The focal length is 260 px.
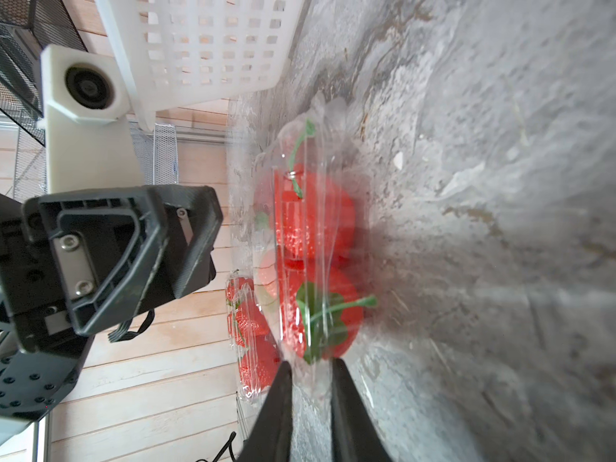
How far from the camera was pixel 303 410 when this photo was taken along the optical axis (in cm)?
20.6

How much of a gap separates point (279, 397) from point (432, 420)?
0.054m

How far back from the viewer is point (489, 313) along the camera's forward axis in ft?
0.219

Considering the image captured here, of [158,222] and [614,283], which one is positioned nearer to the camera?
[614,283]

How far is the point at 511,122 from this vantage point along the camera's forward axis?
6.0 centimetres

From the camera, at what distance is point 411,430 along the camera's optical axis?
96 mm

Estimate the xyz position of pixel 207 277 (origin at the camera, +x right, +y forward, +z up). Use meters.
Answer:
(-0.064, 0.167, -0.028)

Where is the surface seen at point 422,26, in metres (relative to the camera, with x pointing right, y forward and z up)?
(0.038, 0.082, 0.062)

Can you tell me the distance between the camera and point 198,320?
2.491 feet

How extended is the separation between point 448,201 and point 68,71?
0.627 ft

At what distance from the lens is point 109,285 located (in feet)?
0.398

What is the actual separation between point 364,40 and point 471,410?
13.4 centimetres

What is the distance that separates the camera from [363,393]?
0.253 feet

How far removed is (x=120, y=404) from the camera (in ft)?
2.222

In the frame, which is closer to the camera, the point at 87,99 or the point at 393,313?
the point at 393,313

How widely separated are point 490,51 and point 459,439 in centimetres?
10.1
